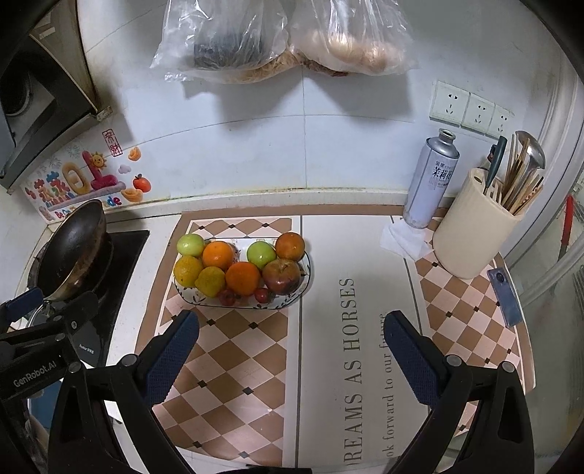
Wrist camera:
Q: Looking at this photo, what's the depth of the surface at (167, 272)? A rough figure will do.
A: Around 18 in
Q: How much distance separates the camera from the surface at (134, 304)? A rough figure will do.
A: Around 16 in
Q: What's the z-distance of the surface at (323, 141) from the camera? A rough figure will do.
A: Around 17 in
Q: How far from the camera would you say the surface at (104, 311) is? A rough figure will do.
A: Around 15 in
